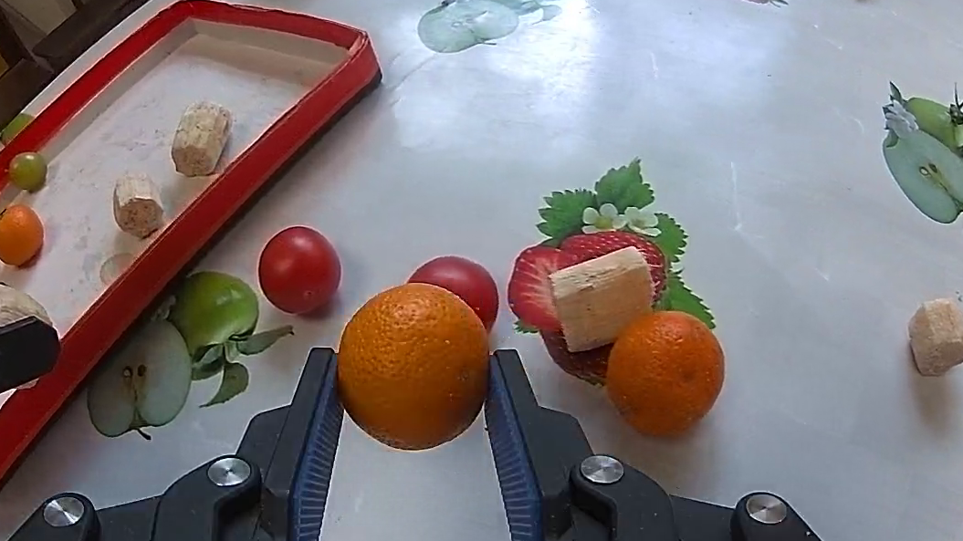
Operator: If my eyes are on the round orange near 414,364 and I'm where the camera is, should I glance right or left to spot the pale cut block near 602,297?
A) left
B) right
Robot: B) right
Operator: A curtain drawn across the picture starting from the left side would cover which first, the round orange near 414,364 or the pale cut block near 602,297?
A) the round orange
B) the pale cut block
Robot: A) the round orange
